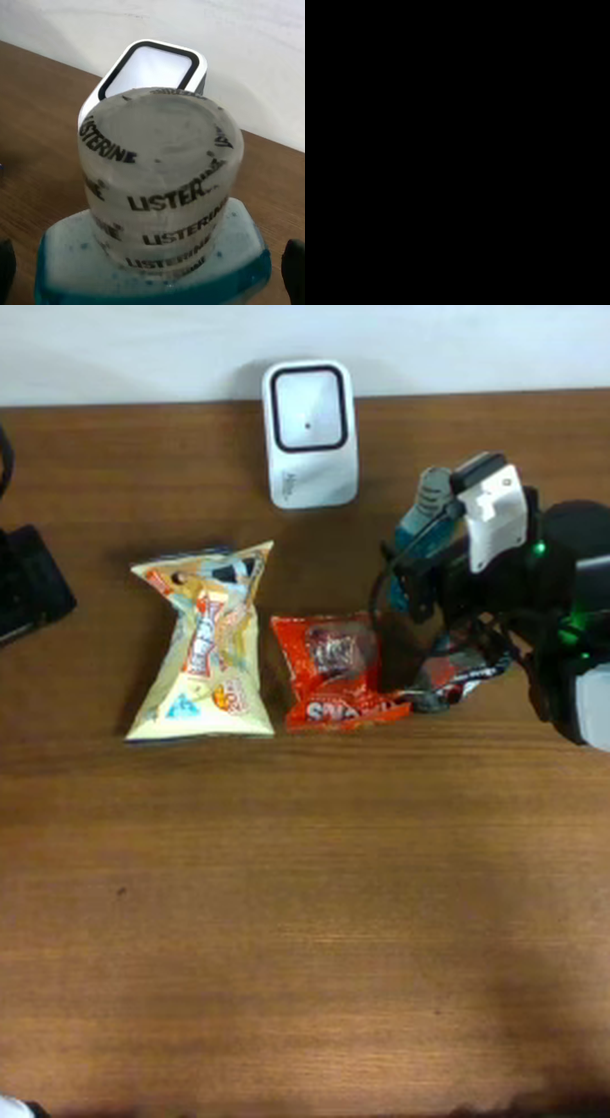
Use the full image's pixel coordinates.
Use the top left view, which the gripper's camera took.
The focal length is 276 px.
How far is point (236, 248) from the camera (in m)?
0.08
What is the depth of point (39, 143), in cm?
30.7
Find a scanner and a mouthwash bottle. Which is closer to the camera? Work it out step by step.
Scanner: pixel (151, 71), depth: about 26.5 cm
Mouthwash bottle: pixel (158, 170), depth: about 4.6 cm
Comparison: 4.6 < 26.5
Closer: mouthwash bottle
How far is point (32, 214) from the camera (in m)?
0.24
